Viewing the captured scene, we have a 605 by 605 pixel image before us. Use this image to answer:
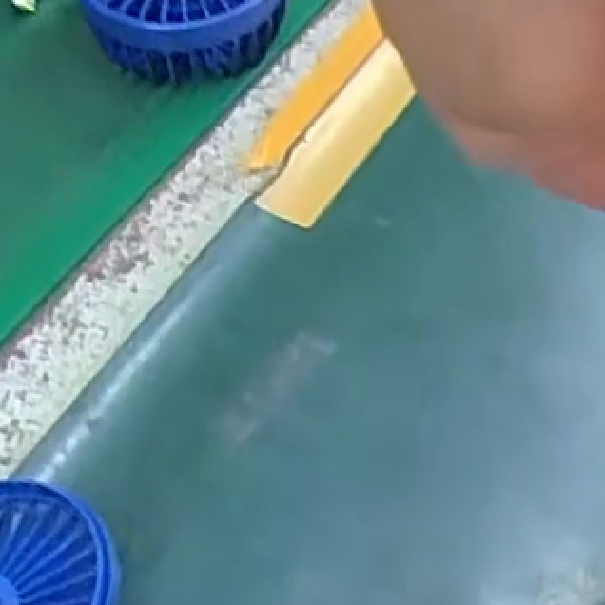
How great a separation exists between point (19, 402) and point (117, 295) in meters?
0.051

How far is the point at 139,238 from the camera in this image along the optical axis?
411mm

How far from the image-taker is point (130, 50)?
1.471 feet

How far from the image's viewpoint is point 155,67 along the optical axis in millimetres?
456

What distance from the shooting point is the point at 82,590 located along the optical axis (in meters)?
0.313

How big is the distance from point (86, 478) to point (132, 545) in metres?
0.028

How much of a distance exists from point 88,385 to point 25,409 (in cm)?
2.2

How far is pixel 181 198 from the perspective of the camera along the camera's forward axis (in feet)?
1.382

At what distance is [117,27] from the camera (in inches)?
17.44

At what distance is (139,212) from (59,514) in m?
0.130

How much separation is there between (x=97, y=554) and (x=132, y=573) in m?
0.030

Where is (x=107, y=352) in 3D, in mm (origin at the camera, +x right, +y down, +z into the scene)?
(-68, 18, 386)

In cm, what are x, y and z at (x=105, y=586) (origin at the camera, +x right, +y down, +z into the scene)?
(-5.5, 8.0, 31.2)

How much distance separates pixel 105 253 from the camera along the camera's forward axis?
408mm

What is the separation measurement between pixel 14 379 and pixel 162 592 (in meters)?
0.093

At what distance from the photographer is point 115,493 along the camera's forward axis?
359mm

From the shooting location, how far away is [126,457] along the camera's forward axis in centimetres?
36.4

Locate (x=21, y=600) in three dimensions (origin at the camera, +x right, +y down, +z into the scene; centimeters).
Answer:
(-8.0, 8.5, 31.8)
